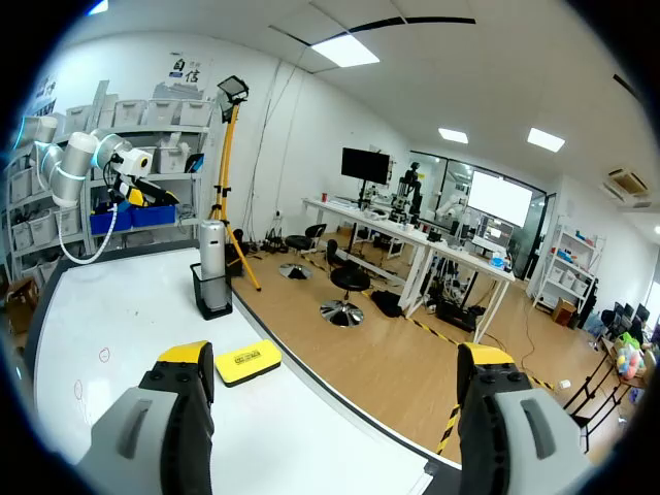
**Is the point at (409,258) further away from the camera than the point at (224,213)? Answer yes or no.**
yes

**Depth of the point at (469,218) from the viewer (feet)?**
7.8ft

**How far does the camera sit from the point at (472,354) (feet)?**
0.2ft

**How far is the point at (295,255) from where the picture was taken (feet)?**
9.3ft

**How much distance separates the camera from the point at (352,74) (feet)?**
8.0ft

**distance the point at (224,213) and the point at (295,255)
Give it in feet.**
4.1ft

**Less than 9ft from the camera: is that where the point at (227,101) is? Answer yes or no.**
yes

